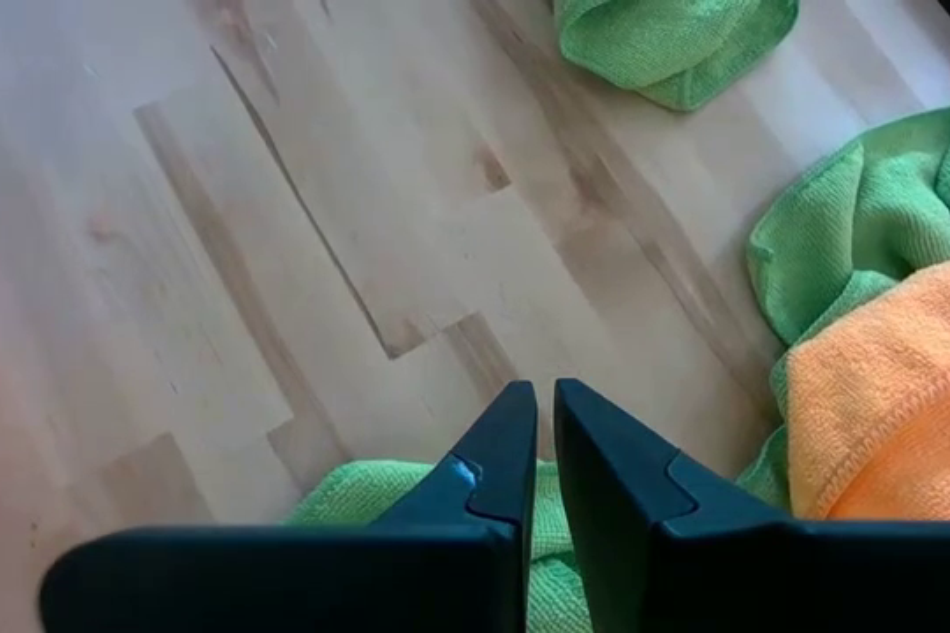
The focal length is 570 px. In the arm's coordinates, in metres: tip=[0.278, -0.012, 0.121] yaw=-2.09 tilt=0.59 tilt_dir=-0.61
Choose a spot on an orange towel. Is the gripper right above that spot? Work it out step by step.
Orange towel: at (929, 380)
Going straight down, the gripper lands at: (508, 430)
Offset right in the picture ≈ 0.140 m
Offset up in the picture ≈ 0.015 m
Picture right, in the arm's axes = (cos(yaw), sin(yaw)) = (cos(-2.09), sin(-2.09)) = (-0.496, -0.868)
Picture up, in the arm's axes = (-sin(yaw), cos(yaw)) = (0.868, -0.496)
Move = offset right × picture right + offset up × picture up = 0.140 × (-0.496, -0.868) + 0.015 × (0.868, -0.496) = (-0.056, -0.129) m
Target = tip + move = (0.278, -0.012) + (-0.056, -0.129) = (0.222, -0.141) m
Length of the move = √((-0.056)² + (-0.129)²) = 0.141 m
Lined up (within 0.02 m)? 0.141 ≥ 0.02, so no
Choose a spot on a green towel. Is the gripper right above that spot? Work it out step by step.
Green towel: at (671, 50)
Going straight down, the gripper lands at: (508, 430)
Offset right in the picture ≈ 0.072 m
Offset up in the picture ≈ 0.167 m
Picture right, in the arm's axes = (cos(yaw), sin(yaw)) = (cos(-2.09), sin(-2.09)) = (-0.496, -0.868)
Picture up, in the arm's axes = (-sin(yaw), cos(yaw)) = (0.868, -0.496)
Move = offset right × picture right + offset up × picture up = 0.072 × (-0.496, -0.868) + 0.167 × (0.868, -0.496) = (0.109, -0.145) m
Target = tip + move = (0.278, -0.012) + (0.109, -0.145) = (0.387, -0.157) m
Length of the move = √(0.109² + (-0.145)²) = 0.181 m
Lined up (within 0.02 m)? 0.181 ≥ 0.02, so no
